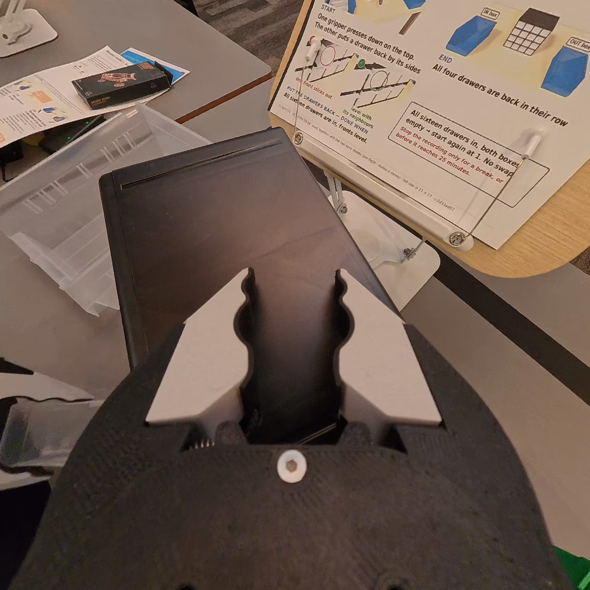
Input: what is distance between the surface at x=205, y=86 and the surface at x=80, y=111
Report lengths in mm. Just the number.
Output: 274
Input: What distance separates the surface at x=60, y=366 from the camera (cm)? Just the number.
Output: 35.0
